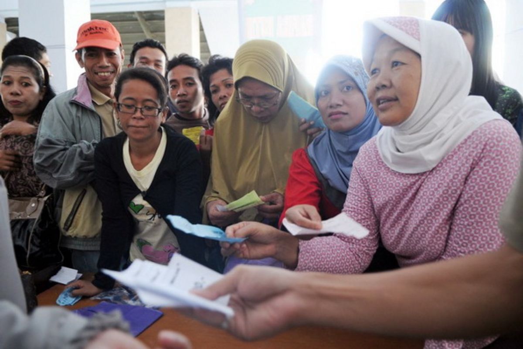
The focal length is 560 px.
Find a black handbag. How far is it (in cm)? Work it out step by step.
Pixel: (35, 231)
Edges: (29, 197), (41, 269)
Span in the image = sqrt((41 - 29)^2 + (269 - 197)^2) = 73 px
Physical span: about 25.8 cm
Distance from the camera = focal length * physical span / span in the image = 560 * 25.8 / 73 = 197.9 cm
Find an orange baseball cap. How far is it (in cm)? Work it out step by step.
Pixel: (97, 35)
Edges: (76, 35), (119, 36)
Span in the image = sqrt((119 - 76)^2 + (36 - 35)^2) = 43 px
Physical span: about 17.4 cm
Distance from the camera = focal length * physical span / span in the image = 560 * 17.4 / 43 = 226.6 cm
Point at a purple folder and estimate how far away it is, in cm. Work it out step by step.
Pixel: (128, 313)
Edges: (73, 310), (157, 319)
Span in the image = sqrt((157 - 73)^2 + (319 - 310)^2) = 84 px
Physical span: about 24.8 cm
Distance from the camera = focal length * physical span / span in the image = 560 * 24.8 / 84 = 165.3 cm
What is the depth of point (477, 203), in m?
1.35
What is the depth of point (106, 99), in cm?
217.1
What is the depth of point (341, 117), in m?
1.82
